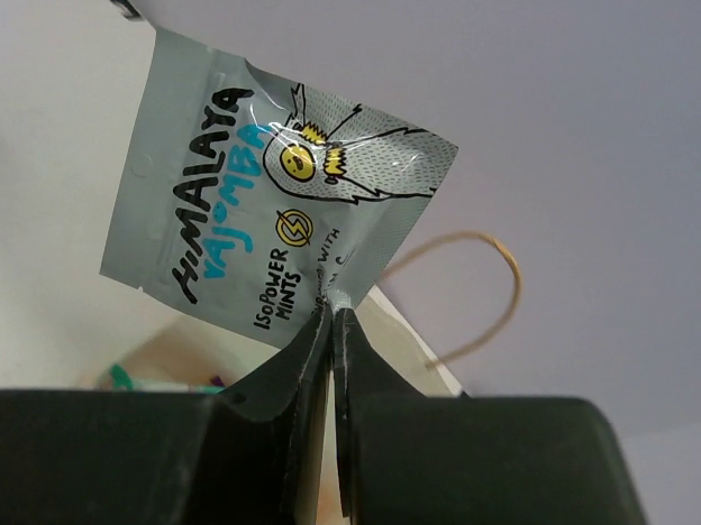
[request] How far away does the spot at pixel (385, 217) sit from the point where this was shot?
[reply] That's 5.4 inches.
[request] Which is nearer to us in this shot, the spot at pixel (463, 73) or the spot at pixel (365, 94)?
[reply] It's the spot at pixel (463, 73).
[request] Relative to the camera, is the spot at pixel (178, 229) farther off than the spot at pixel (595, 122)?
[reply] no
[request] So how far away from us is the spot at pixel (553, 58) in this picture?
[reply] I'd estimate 19.7 inches.
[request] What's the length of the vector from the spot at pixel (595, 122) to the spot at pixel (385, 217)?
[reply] About 18.9 inches, straight-line.
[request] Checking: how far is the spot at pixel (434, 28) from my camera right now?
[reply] The depth is 21.8 inches.
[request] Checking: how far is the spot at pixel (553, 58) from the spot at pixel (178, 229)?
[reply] The distance is about 19.8 inches.
